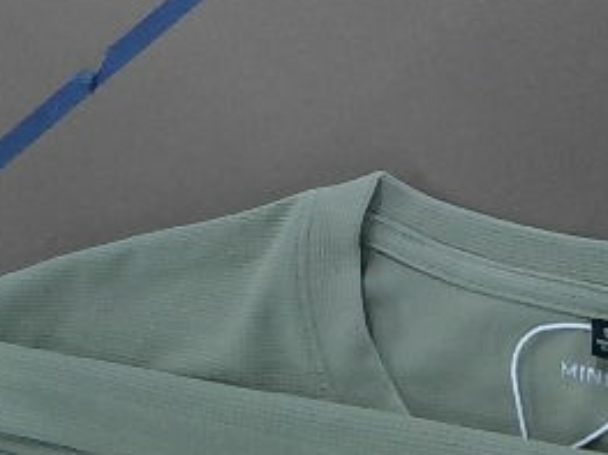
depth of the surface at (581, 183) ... 13.8 inches.
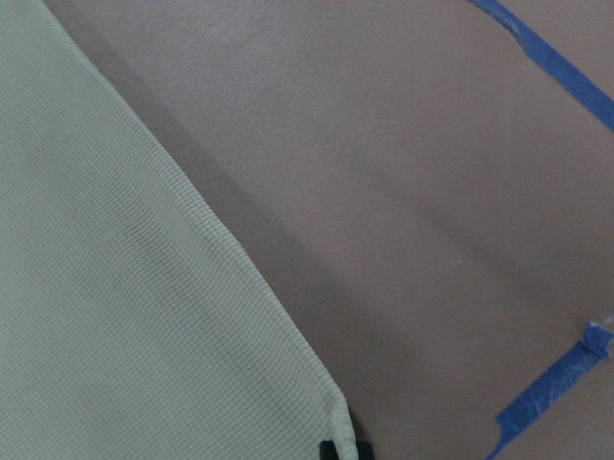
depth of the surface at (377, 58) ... 7.9 inches.
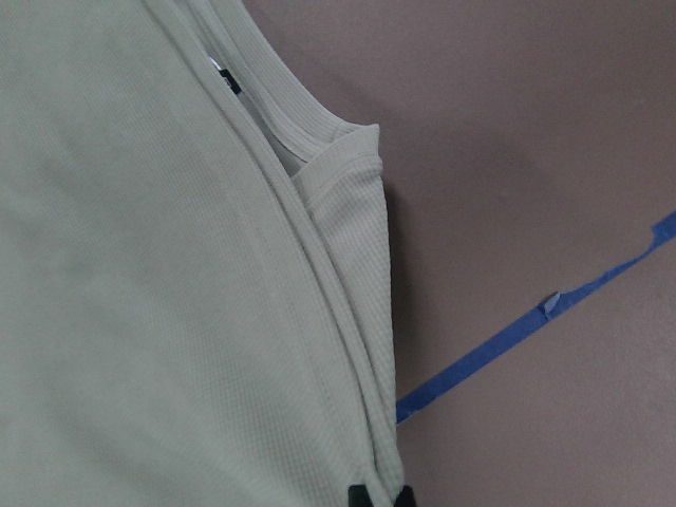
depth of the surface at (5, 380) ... 11.3 inches.
